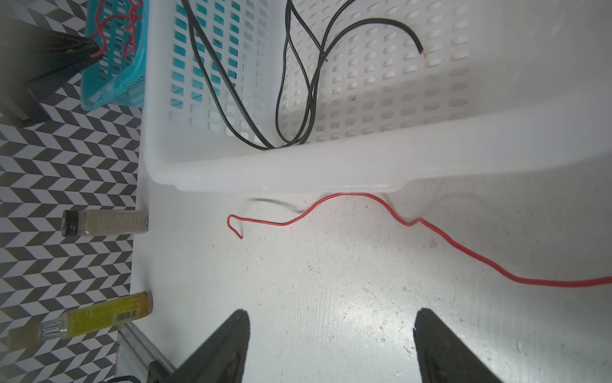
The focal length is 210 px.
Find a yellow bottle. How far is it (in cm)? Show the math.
Pixel: (99, 315)
Opposite edges: (75, 309), (82, 334)
Size in pixels = √((82 − 75)² + (334 − 309)²) = 26 px
Physical size ≈ 4.0 cm
Depth = focal length × physical size / size in pixels = 210 × 4.0 / 26 = 32.3 cm
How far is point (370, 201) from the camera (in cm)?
17.9
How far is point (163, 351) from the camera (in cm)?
38.9
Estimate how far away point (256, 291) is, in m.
0.259
